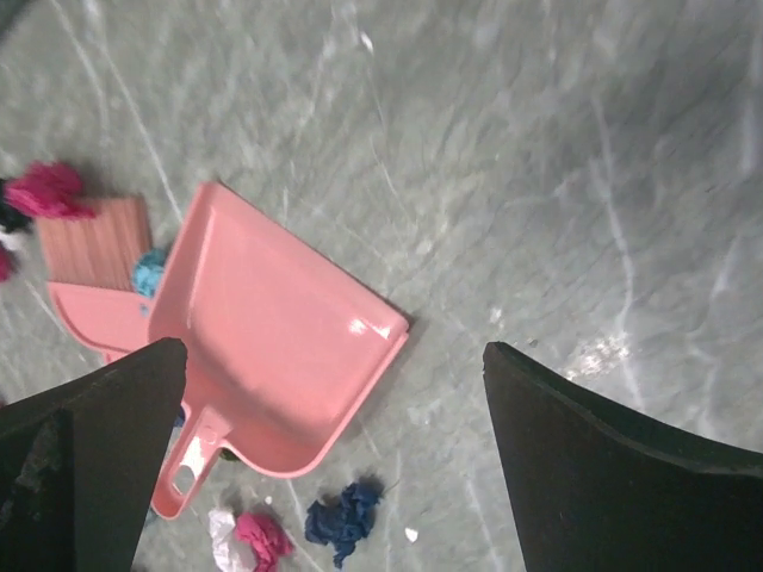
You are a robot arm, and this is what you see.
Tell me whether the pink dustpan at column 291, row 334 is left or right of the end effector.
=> left
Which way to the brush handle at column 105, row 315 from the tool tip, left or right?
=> left
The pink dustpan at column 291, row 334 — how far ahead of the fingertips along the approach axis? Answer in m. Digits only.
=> 0.089
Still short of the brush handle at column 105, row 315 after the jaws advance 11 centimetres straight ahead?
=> yes
